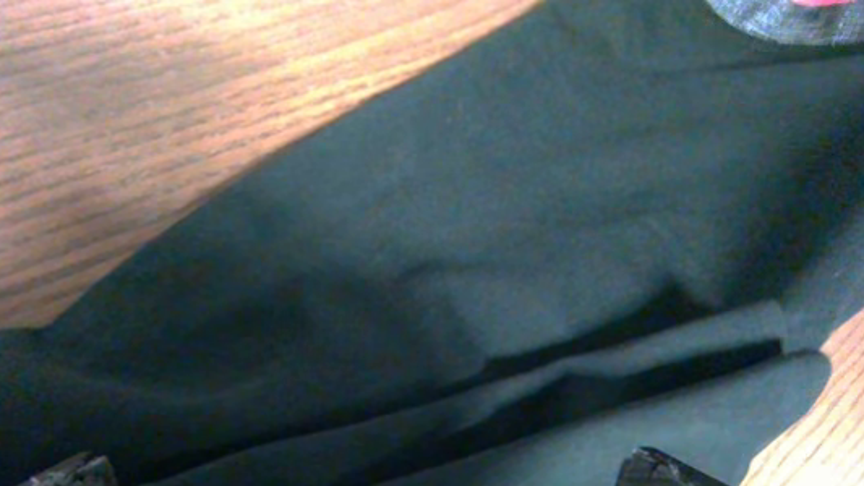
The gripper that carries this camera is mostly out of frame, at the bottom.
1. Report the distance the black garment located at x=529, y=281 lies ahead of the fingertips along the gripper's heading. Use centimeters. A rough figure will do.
Still 11 cm.
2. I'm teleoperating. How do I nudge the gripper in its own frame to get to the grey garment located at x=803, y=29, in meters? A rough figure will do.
It's 0.24 m to the right, 0.08 m up and 0.26 m forward.
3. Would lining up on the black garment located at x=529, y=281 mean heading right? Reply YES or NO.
YES
